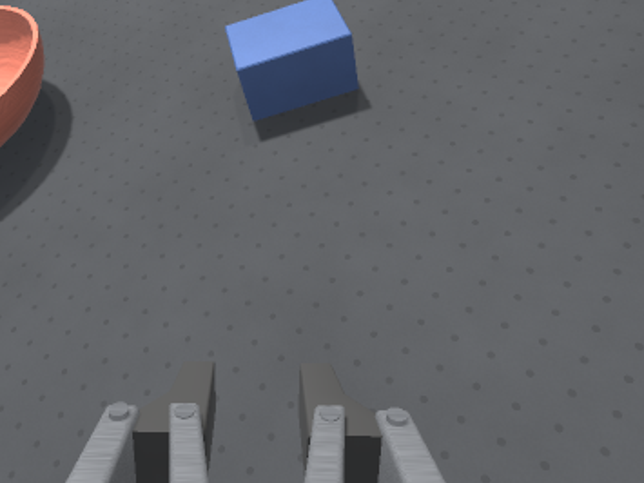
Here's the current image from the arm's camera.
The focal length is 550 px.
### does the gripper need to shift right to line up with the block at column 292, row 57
yep

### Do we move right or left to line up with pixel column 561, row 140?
right

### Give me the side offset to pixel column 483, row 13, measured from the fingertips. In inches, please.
4.5 right

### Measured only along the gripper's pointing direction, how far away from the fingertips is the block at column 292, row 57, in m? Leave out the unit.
0.130

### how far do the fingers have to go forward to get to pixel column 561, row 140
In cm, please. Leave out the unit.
9.2

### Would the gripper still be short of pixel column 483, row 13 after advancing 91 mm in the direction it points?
yep

